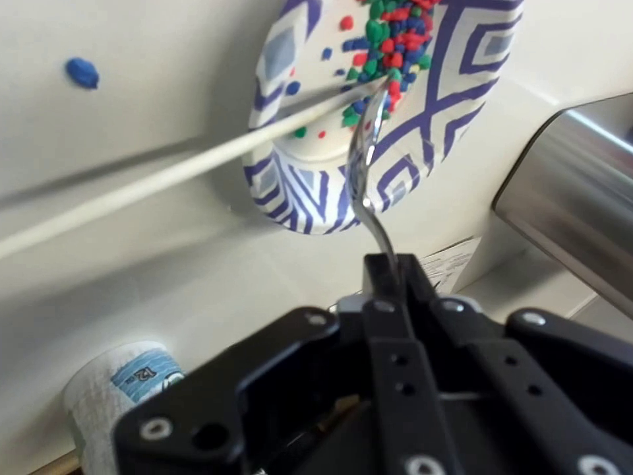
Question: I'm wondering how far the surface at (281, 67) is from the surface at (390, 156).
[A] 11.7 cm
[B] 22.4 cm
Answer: [A]

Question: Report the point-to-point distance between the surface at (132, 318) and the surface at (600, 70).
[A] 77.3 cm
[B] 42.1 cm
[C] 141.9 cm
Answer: [B]

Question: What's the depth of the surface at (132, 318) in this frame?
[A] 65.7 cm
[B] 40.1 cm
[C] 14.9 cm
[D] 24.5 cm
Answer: [D]

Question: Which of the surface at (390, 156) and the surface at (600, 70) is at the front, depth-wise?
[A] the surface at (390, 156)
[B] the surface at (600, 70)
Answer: [A]

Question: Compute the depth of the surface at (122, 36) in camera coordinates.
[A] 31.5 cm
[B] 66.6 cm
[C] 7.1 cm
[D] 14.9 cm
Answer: [D]

